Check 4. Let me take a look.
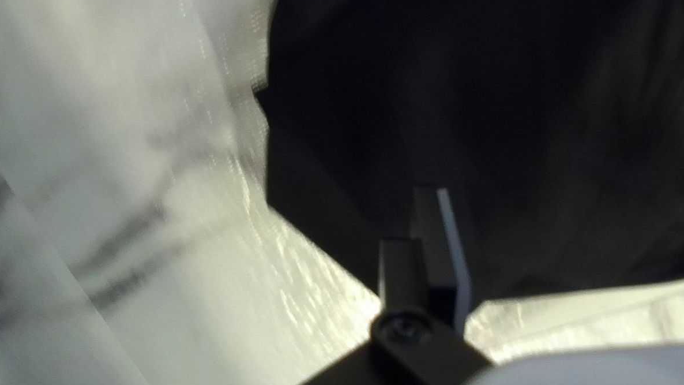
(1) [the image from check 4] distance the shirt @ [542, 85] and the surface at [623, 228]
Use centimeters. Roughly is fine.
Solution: 7 cm
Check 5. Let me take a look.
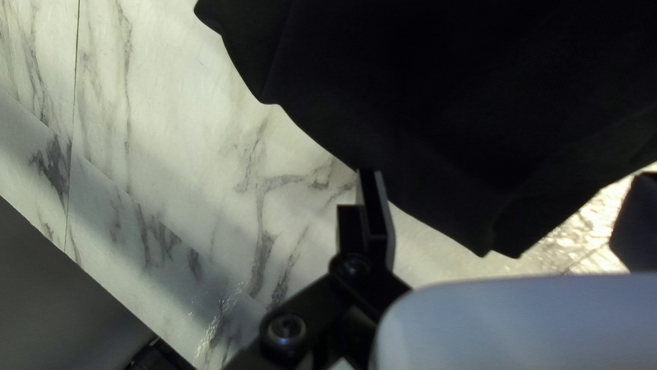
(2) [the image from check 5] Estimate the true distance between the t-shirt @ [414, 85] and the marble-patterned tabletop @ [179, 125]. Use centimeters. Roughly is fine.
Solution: 16 cm
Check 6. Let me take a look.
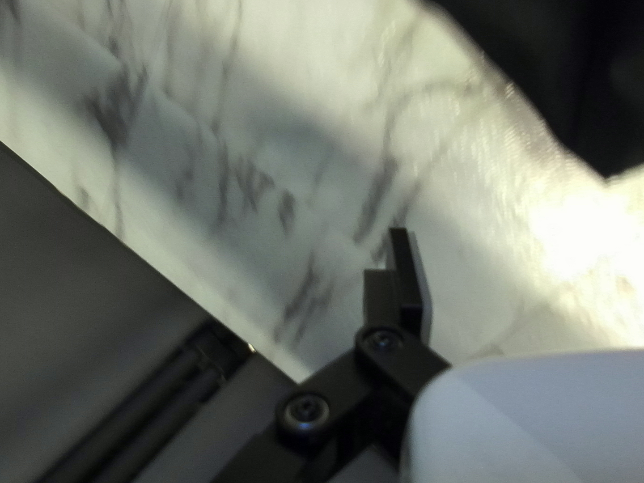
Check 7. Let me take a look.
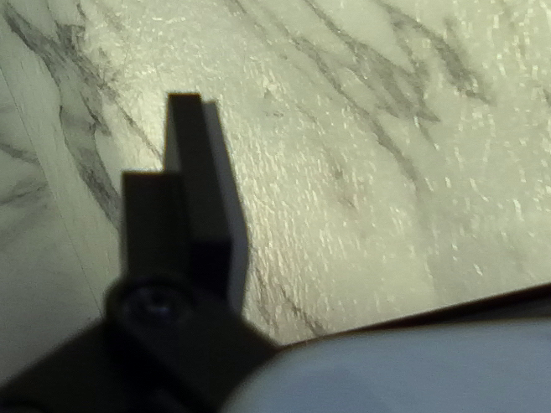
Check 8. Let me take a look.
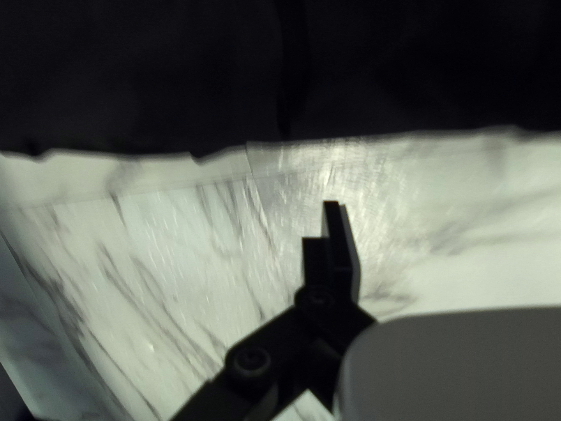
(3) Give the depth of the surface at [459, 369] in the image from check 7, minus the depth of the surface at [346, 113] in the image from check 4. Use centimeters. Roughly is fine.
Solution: -16 cm
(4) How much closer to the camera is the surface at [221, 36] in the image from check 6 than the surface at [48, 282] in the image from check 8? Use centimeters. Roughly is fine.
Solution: 11 cm
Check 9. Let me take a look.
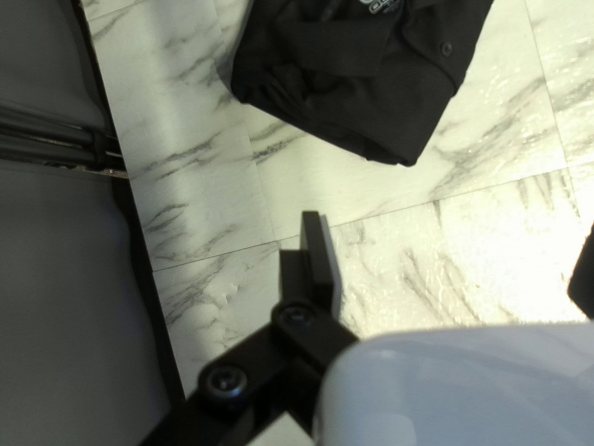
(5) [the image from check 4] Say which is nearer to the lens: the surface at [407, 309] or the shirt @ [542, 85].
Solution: the surface at [407, 309]
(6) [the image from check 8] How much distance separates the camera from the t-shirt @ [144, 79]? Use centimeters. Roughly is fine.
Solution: 23 cm
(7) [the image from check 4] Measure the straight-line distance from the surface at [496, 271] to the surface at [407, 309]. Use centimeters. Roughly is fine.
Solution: 16 cm
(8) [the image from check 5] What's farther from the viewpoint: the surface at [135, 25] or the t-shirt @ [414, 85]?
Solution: the surface at [135, 25]
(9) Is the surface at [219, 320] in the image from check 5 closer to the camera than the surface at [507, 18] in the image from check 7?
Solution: yes
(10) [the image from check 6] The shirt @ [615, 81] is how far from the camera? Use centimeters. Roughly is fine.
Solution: 20 cm
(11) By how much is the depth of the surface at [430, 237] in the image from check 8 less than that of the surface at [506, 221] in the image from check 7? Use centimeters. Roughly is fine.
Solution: 30 cm
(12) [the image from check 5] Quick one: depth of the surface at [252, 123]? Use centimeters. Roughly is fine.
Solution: 24 cm
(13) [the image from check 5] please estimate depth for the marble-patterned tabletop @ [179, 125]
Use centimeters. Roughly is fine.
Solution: 27 cm
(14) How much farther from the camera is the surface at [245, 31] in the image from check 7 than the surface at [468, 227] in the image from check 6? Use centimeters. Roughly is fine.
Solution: 21 cm
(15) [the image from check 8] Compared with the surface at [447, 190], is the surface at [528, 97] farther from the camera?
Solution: no
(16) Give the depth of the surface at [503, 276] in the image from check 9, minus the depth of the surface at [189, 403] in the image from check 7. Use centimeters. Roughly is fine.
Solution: 39 cm
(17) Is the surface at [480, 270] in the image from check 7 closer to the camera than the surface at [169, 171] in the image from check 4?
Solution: no
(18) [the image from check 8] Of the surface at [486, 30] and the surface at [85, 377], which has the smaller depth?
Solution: the surface at [486, 30]
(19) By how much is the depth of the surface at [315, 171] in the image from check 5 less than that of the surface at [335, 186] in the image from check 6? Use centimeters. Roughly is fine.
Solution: 9 cm
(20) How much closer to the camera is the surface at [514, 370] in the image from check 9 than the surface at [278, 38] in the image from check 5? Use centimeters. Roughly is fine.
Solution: 12 cm
